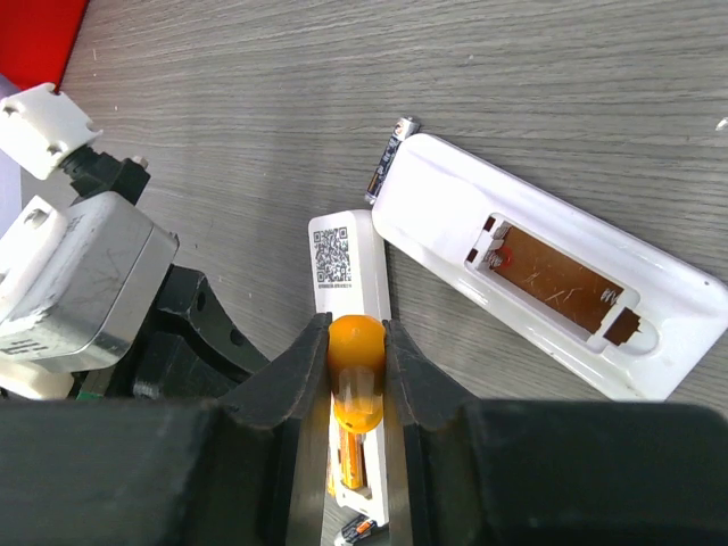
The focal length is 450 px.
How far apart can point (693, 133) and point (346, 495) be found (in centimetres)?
21.1

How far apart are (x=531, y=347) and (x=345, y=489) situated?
119 millimetres

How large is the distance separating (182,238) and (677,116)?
1.017 feet

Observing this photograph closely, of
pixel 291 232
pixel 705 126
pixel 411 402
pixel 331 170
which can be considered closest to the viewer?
pixel 411 402

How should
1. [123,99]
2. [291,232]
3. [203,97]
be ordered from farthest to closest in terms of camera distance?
[123,99] > [203,97] > [291,232]

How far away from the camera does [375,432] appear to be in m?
0.205

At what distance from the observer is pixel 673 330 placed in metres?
0.131

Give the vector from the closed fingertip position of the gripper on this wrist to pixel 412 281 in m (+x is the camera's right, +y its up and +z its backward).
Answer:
(0.025, 0.014, -0.061)

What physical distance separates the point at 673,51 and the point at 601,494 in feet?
0.535

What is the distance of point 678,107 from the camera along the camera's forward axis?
0.141 meters

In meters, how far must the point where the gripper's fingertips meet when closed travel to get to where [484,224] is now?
0.060

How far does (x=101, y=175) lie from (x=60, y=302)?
45 mm

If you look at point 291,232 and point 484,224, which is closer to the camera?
point 484,224

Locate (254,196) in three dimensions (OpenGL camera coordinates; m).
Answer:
(-0.070, 0.048, -0.279)

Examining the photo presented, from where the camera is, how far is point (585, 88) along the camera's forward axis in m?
0.158

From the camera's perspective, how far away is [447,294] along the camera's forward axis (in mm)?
200

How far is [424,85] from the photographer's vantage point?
0.198 meters

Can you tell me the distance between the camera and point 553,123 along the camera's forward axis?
166 mm

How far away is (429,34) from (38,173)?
0.522 feet

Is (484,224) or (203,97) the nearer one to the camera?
(484,224)

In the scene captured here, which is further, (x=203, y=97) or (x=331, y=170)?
(x=203, y=97)

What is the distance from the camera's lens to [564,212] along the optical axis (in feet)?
0.494

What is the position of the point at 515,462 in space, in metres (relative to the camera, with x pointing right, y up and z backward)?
(0.011, -0.013, -0.031)

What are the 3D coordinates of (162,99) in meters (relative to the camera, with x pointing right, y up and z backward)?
(-0.157, 0.133, -0.340)

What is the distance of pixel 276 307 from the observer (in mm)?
274

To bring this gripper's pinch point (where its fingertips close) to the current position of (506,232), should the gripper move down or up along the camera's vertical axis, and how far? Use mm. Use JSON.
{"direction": "up", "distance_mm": 33}

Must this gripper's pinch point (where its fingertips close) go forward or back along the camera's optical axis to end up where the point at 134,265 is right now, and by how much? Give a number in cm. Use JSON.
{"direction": "back", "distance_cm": 3.3}
